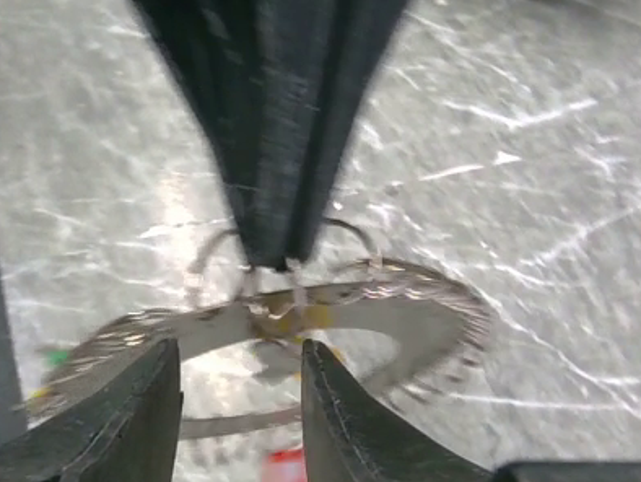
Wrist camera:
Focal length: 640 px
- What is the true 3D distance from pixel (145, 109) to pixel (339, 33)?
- Approximately 43.0 centimeters.
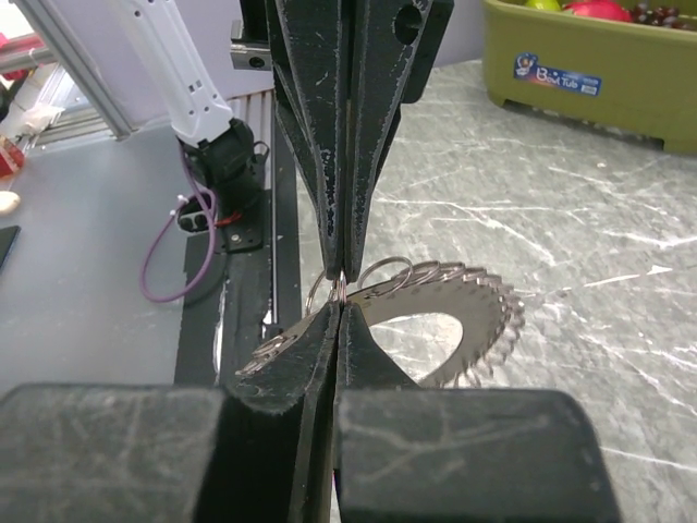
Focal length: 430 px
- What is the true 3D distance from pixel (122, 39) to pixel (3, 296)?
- Approximately 45.7 centimeters.
